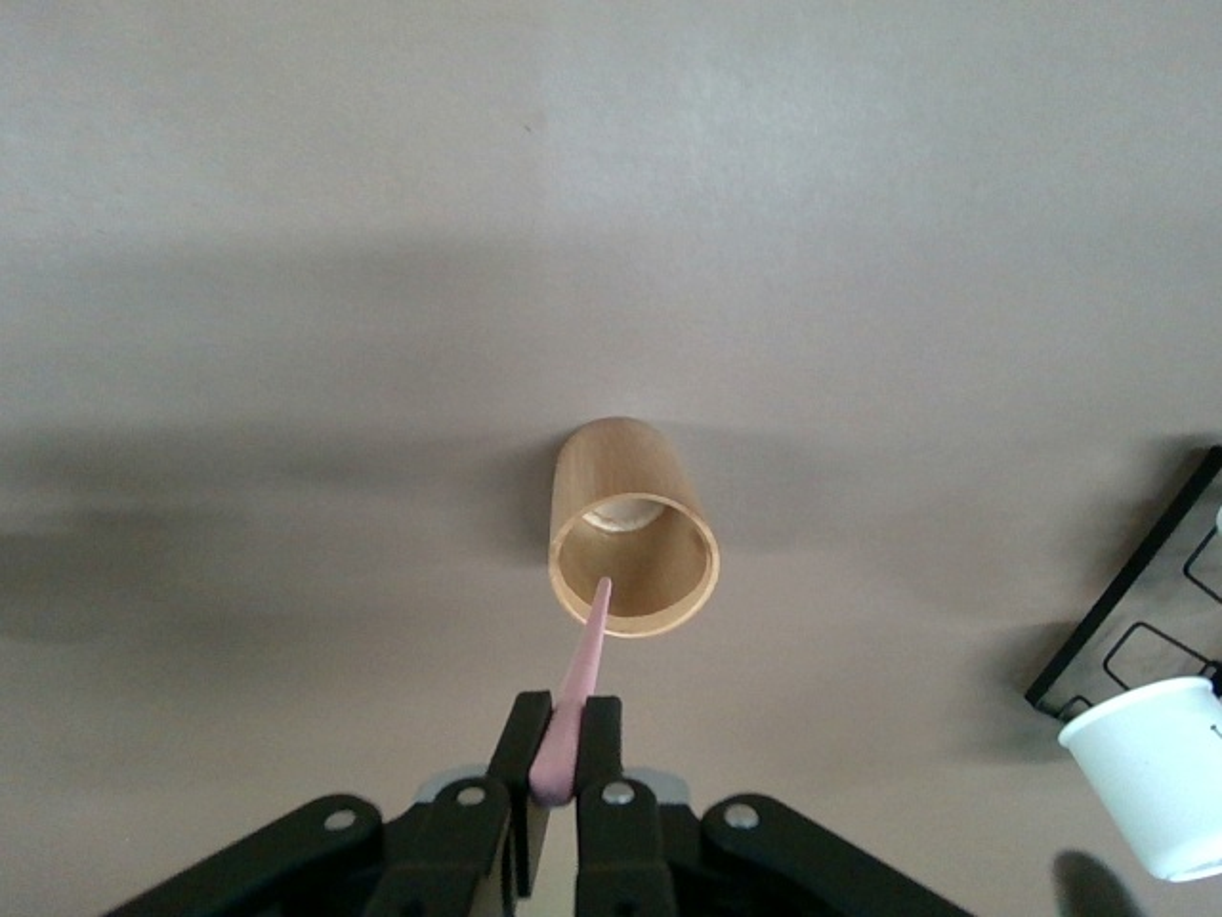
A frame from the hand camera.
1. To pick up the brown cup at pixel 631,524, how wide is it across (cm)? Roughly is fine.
8 centimetres
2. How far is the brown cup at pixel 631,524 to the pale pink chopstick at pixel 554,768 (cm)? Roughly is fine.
34 centimetres
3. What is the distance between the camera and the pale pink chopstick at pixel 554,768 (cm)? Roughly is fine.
13 centimetres
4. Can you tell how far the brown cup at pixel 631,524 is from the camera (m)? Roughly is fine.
0.47 metres
